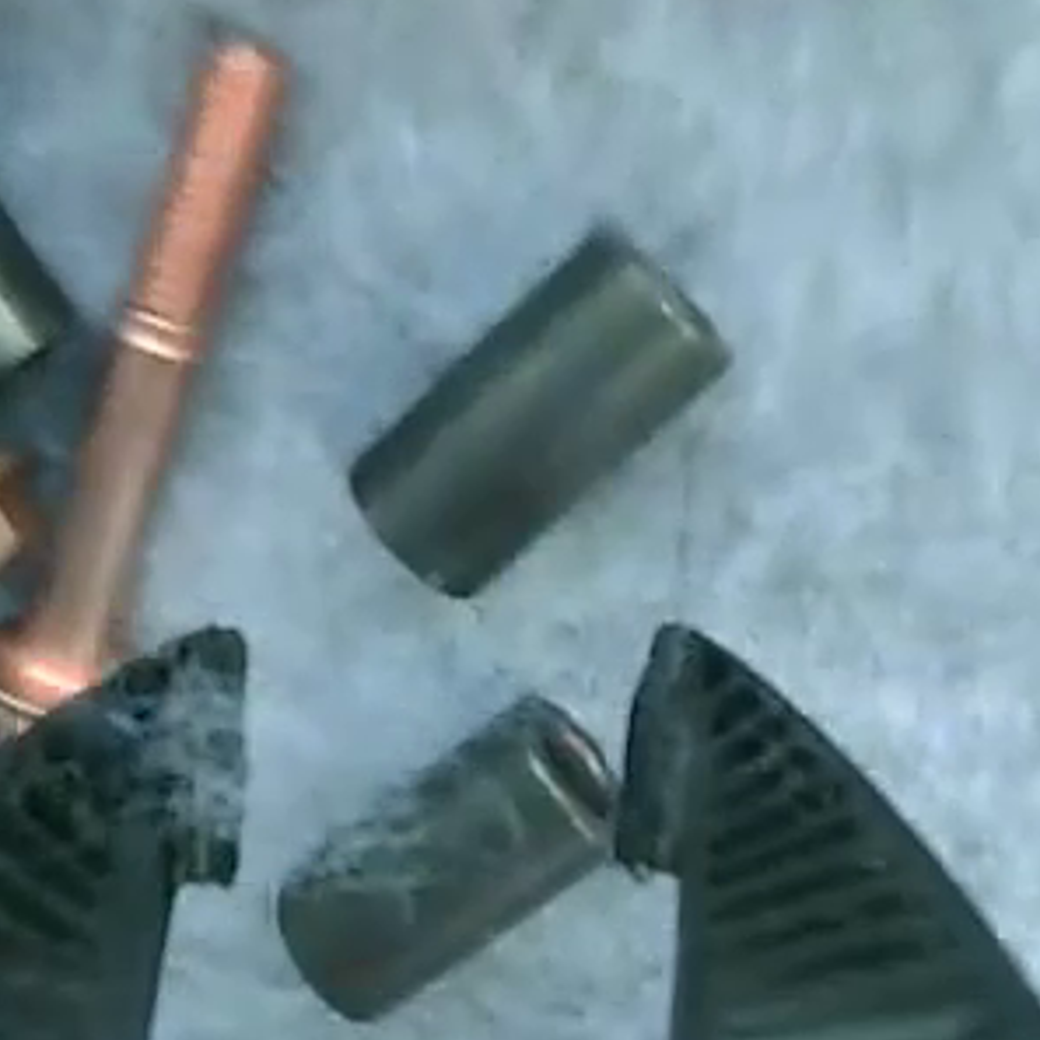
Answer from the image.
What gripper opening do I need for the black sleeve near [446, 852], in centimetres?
1.7 centimetres
